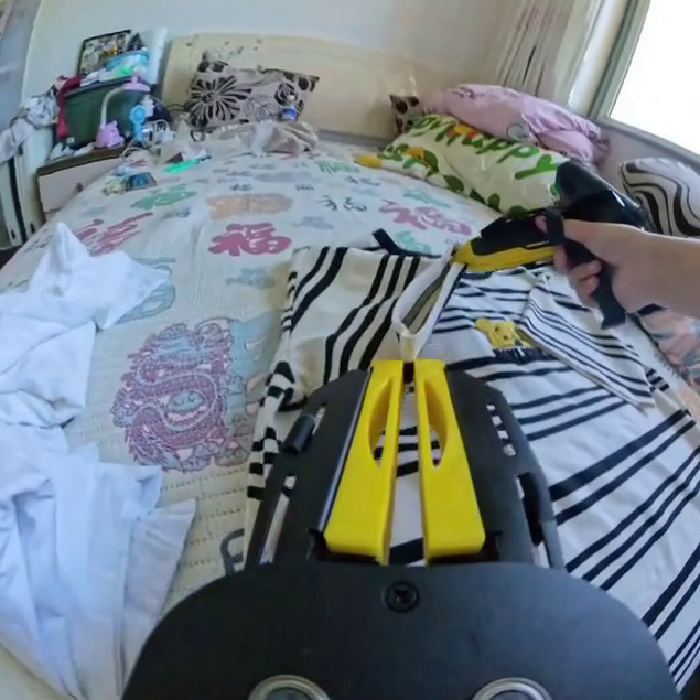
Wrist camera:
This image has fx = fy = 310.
**What is the depth separation between the spot at pixel column 567, row 434 and the spot at pixel column 648, row 345, the farther of the two (cm)?**
17.5 cm.

**distance from camera to the spot at pixel column 617, row 431 (cm)?**
24.8 cm.

**Next: depth of the spot at pixel column 567, row 417 minus depth of the spot at pixel column 336, row 412. Answer in cm.**
16.5 cm.

**The spot at pixel column 569, row 534 and the spot at pixel column 378, row 191: which is further from the camera?**
The spot at pixel column 378, row 191.

**Next, the distance between the spot at pixel column 567, row 434 and the spot at pixel column 569, row 534. Answer in cm.**
10.8 cm.

